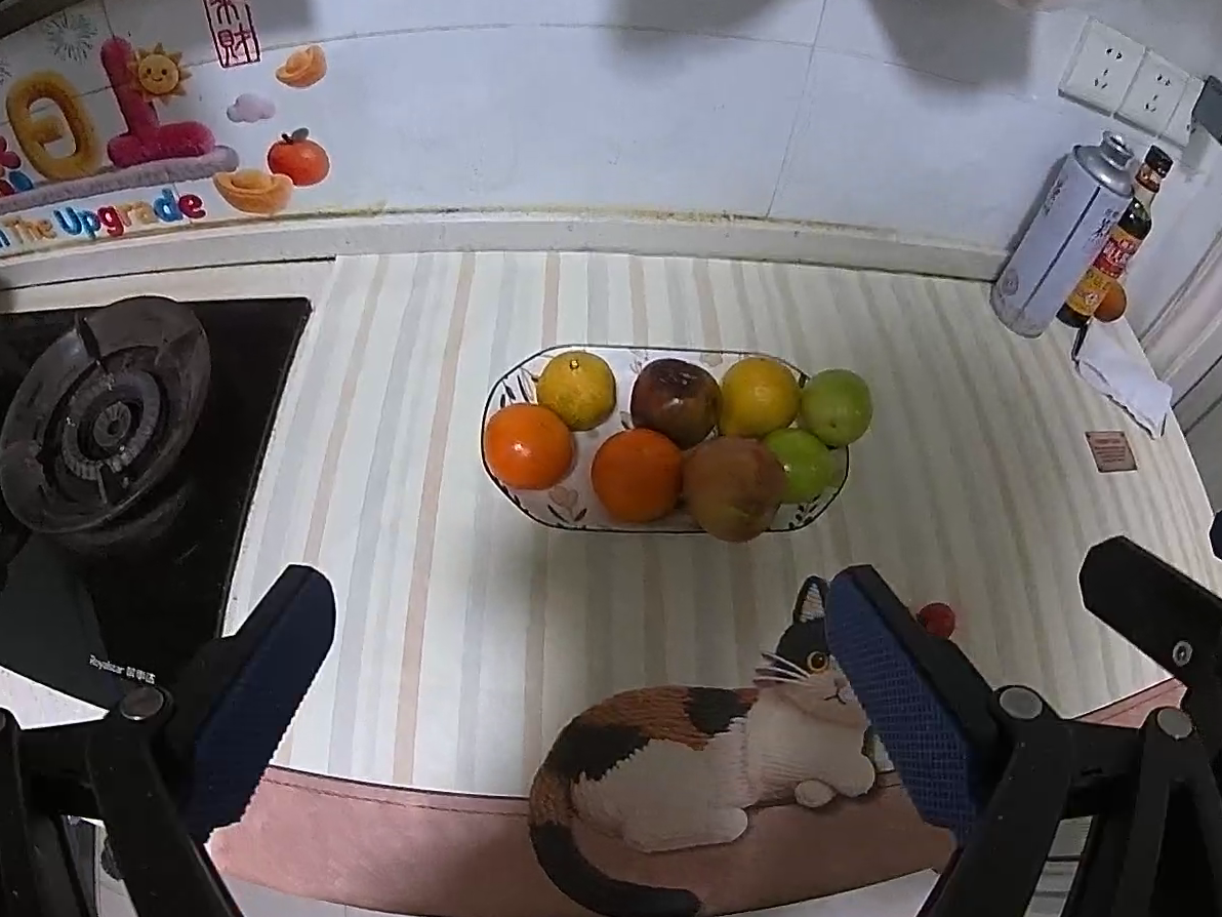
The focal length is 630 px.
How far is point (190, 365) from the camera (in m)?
0.456
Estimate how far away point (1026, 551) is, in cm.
42.5
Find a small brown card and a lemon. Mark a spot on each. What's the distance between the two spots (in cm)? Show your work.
Small brown card: at (1110, 449), depth ≈ 48.2 cm
Lemon: at (574, 389), depth ≈ 44.2 cm
Difference across the image ≈ 56.7 cm
Depth difference = 48.2 - 44.2 = 4.0 cm
Distance = √(difference across the image² + depth difference²) = √(56.7² + 4.0²) = 56.8 cm
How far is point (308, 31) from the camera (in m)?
0.409
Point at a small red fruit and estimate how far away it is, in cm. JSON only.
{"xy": [295, 157], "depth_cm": 51.1}
